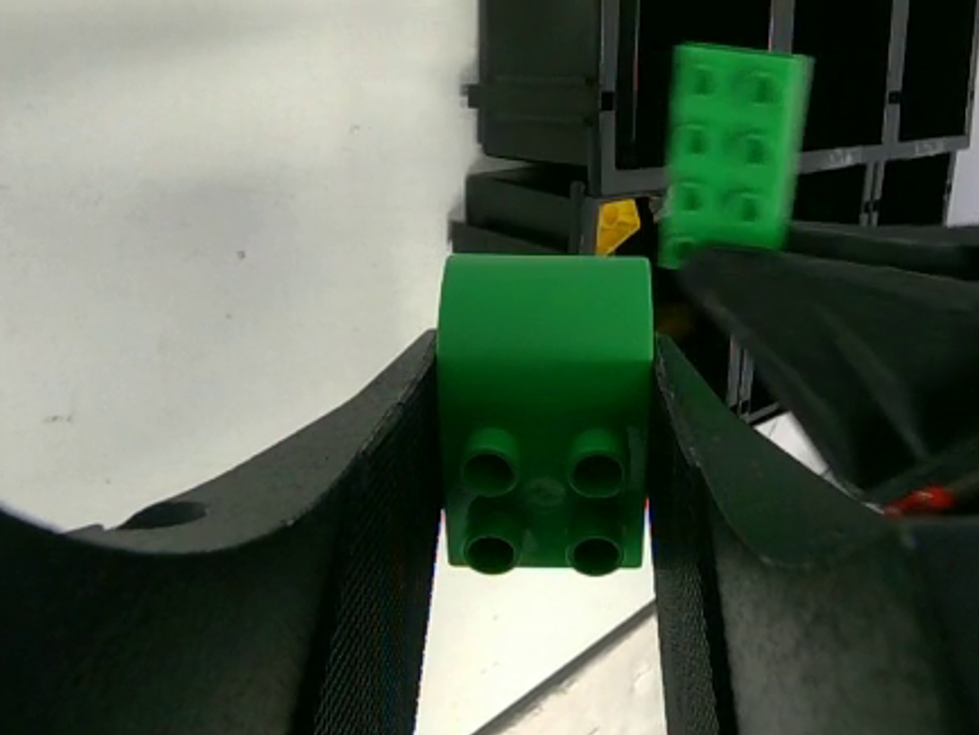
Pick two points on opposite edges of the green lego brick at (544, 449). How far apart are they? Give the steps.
Physical size ≈ 4.9 cm
Edges: (544, 256), (544, 566)
Size in pixels = 566 - 256 = 310 px
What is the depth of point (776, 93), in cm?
22.4
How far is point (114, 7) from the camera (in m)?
0.269
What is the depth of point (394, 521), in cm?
10.5
